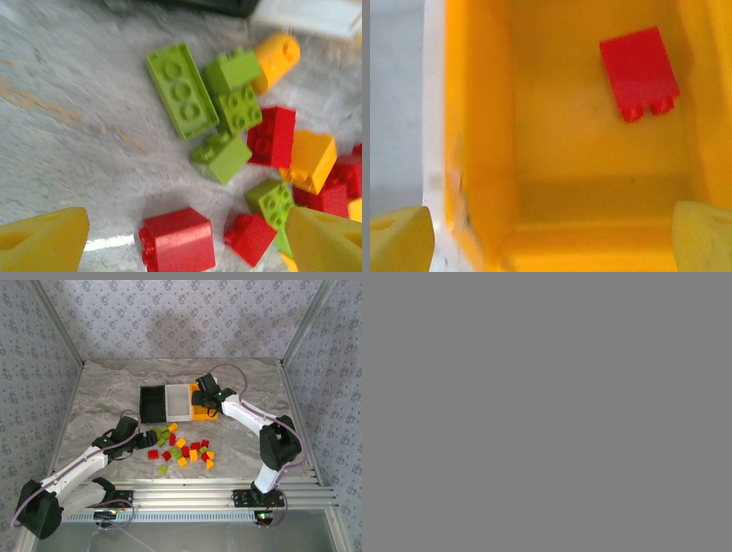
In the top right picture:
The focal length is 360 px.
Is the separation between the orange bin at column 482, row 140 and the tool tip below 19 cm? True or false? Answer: true
